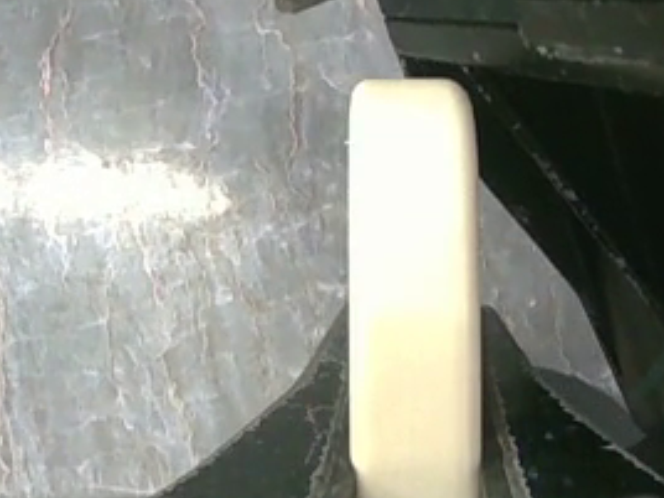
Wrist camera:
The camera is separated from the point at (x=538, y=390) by 10.9 centimetres.
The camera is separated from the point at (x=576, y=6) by 7.5 centimetres.
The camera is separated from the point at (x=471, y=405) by 8.8 centimetres.
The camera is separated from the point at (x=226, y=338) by 35.8 centimetres.
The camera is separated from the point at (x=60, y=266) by 36.6 centimetres.
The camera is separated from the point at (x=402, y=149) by 9.1 centimetres.
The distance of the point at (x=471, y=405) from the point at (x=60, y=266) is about 29.9 centimetres.
